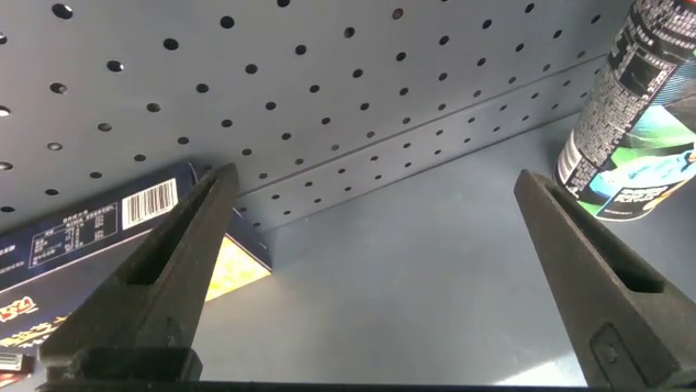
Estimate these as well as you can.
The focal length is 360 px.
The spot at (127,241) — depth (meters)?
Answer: 0.178 m or so.
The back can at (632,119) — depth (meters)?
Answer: 0.186 m or so.
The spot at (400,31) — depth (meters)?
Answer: 0.187 m or so.
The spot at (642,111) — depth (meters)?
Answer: 0.180 m or so.
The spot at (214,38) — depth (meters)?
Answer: 0.158 m or so.
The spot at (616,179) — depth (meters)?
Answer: 0.216 m or so.
